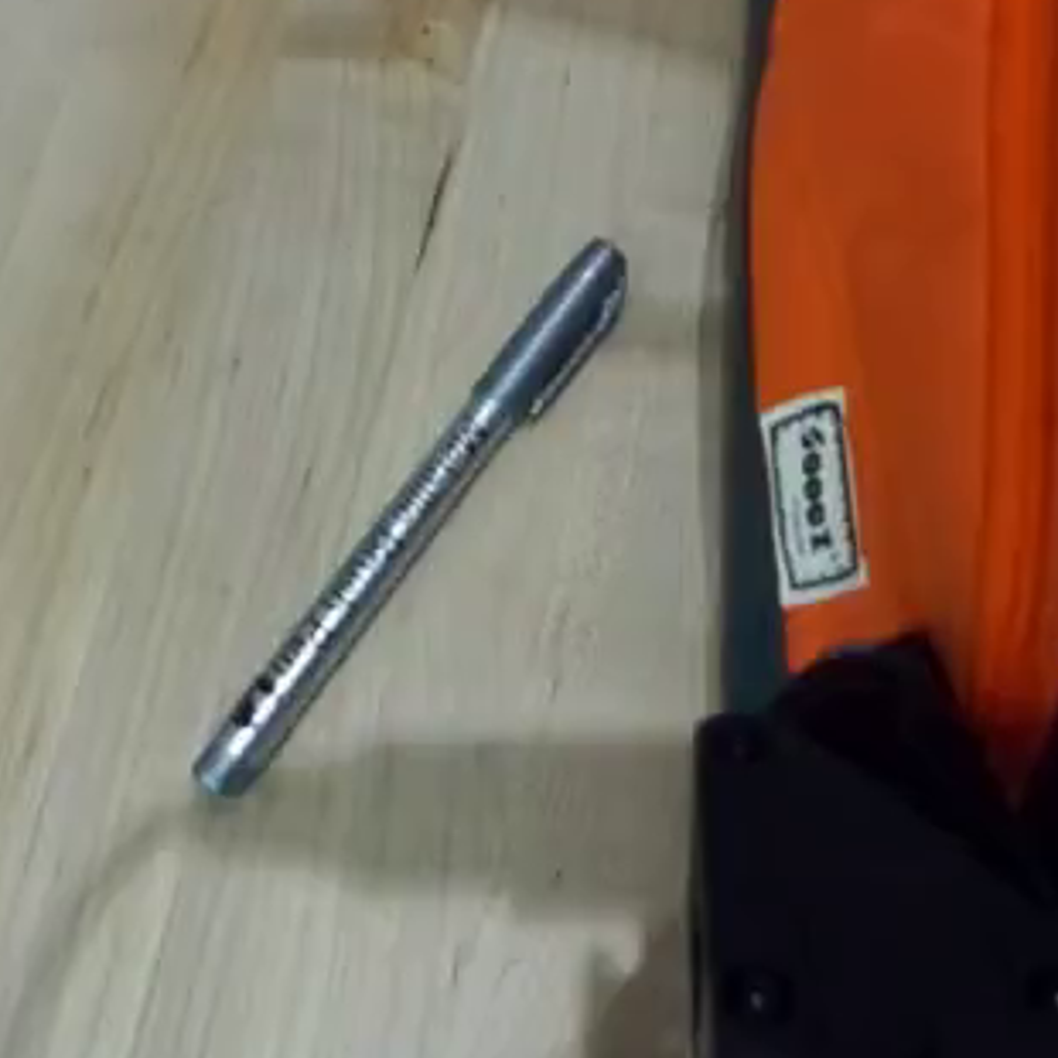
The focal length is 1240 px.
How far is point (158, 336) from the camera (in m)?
0.276
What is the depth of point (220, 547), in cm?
26.5
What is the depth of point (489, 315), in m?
0.280
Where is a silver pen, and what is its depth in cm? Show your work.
Pixel: (568, 322)
Opposite edges: (203, 788), (620, 256)
Apparent size = √((620 − 203)² + (788 − 256)²) = 676 px
True size ≈ 14.1 cm
Distance = focal length × true size ÷ apparent size = 1240 × 14.1 ÷ 676 = 25.9 cm
